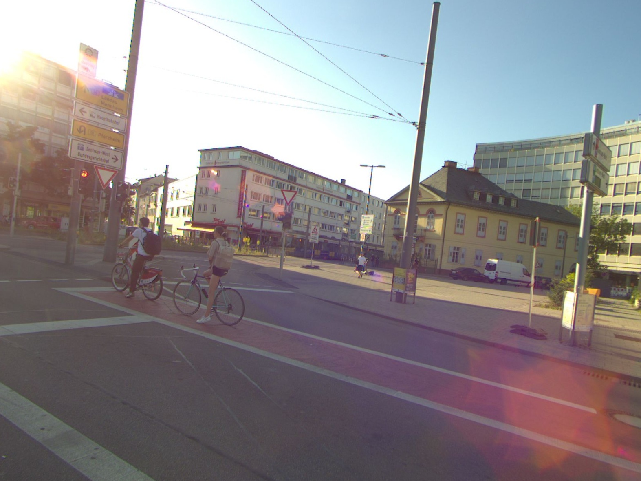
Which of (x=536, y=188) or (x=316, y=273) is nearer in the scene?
(x=316, y=273)

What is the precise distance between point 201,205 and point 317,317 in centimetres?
6421

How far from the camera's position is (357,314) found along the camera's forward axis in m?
11.4

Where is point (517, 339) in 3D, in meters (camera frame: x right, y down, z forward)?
(4.83, 2.34, 9.96)

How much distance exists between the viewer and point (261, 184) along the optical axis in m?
69.6

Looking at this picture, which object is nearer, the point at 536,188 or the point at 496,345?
the point at 496,345

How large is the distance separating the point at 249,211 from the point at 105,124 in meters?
54.0

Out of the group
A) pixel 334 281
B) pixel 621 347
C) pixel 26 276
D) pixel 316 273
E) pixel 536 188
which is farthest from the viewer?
pixel 536 188

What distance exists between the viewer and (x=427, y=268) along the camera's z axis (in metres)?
50.5

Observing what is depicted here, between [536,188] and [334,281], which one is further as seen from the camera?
[536,188]

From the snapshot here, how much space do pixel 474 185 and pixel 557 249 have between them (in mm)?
14791

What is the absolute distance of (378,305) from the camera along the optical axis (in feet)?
44.8

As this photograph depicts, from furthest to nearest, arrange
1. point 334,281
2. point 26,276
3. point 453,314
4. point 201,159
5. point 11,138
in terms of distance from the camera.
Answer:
point 201,159
point 11,138
point 334,281
point 453,314
point 26,276

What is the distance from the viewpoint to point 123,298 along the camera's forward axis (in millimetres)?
8719

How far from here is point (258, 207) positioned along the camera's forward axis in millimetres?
69135

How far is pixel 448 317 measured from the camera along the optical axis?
486 inches

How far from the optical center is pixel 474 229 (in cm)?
5271

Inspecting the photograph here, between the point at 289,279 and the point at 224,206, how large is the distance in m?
48.0

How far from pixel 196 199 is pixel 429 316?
2535 inches

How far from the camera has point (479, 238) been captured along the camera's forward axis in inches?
2087

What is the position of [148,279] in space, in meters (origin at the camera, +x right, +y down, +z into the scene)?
(-3.82, 0.84, 8.81)

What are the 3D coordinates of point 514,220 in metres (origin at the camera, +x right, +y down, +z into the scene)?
(26.16, -2.56, 55.07)

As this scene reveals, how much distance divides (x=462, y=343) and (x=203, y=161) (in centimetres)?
6739
